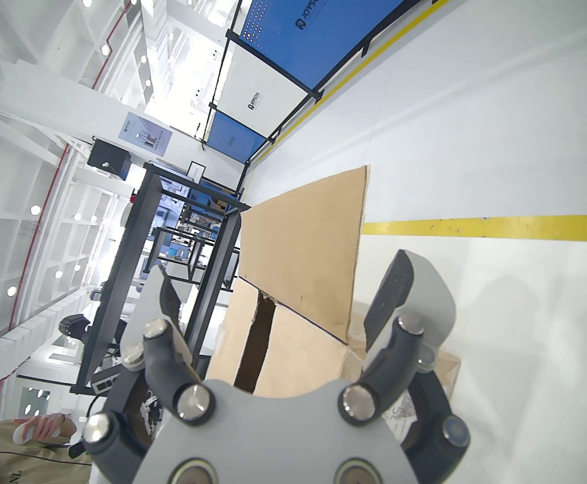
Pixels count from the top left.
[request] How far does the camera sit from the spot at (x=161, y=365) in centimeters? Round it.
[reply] Approx. 7 centimeters.
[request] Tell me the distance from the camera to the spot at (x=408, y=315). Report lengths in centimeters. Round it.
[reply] Approx. 7 centimeters.
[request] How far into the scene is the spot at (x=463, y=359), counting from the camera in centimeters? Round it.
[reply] Approx. 21 centimeters.
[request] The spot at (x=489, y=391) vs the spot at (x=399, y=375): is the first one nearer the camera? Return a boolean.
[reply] False
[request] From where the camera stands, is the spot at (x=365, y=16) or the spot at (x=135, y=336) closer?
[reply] The spot at (x=135, y=336).
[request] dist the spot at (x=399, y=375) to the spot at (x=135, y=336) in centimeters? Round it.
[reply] Approx. 9 centimeters.
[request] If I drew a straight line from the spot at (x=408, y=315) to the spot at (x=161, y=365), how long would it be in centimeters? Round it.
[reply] Approx. 8 centimeters.
